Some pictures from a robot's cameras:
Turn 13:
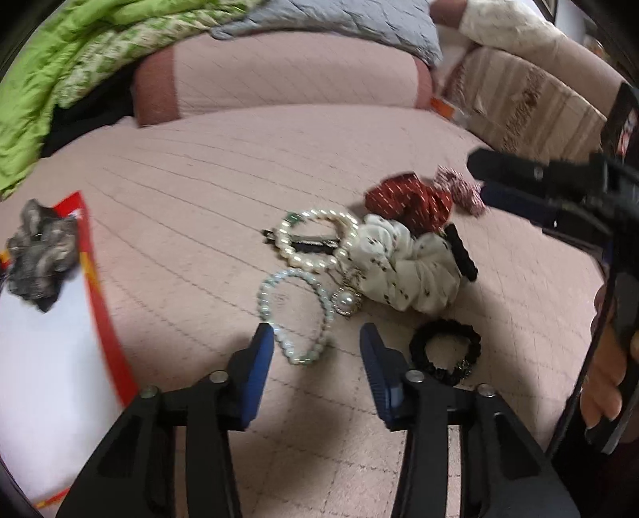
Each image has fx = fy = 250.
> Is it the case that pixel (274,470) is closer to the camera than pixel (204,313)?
yep
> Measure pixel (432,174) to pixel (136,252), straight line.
37.7 cm
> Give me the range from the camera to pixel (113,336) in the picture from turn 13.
11.6 cm
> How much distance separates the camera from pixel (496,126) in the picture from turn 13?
47.9 cm
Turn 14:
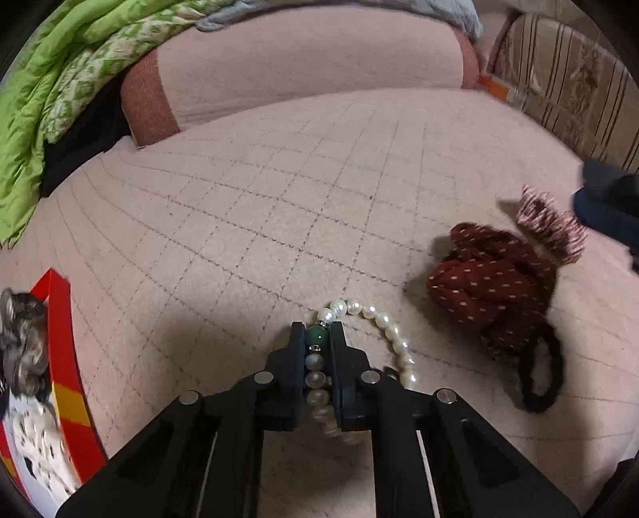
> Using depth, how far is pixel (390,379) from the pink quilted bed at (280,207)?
14.3 cm
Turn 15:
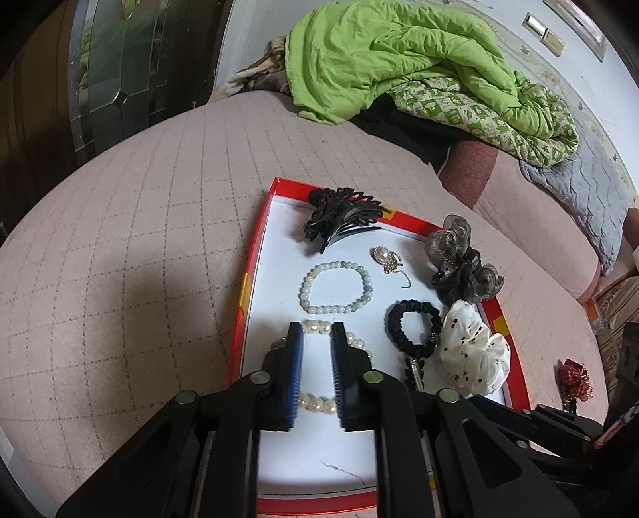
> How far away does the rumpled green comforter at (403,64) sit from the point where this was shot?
38.1 cm
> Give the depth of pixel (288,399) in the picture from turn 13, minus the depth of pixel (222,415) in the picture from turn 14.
6.3 cm
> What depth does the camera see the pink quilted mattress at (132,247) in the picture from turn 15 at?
16.4 cm
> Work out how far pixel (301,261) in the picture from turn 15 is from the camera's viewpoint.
20.6 cm
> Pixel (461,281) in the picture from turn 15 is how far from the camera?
21.0 cm
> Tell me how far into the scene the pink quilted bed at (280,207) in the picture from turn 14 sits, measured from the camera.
17.9 cm
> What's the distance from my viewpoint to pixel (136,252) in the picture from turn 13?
16.7 cm
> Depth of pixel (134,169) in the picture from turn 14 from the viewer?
25.4 cm
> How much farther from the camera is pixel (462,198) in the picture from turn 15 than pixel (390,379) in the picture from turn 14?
43.3 cm
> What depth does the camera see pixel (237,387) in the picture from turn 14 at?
7.2 cm
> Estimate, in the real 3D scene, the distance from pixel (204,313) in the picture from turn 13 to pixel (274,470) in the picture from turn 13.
10.8 cm
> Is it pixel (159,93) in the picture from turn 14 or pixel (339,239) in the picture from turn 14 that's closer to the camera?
pixel (339,239) in the picture from turn 14
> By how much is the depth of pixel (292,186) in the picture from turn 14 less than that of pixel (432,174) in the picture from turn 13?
12.4 cm
